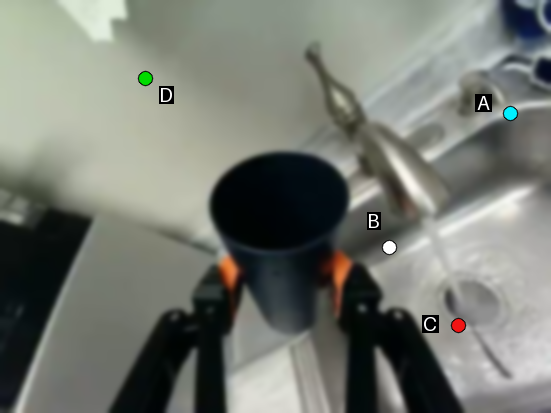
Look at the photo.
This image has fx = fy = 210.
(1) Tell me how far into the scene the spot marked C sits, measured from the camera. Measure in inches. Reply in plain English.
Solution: 15.1 in.
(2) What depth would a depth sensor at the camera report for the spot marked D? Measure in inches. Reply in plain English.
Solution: That's 14.0 in.
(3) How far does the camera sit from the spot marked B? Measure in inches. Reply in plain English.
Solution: It's 20.3 in away.
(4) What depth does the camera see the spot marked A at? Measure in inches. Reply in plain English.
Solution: Depth: 13.0 in.
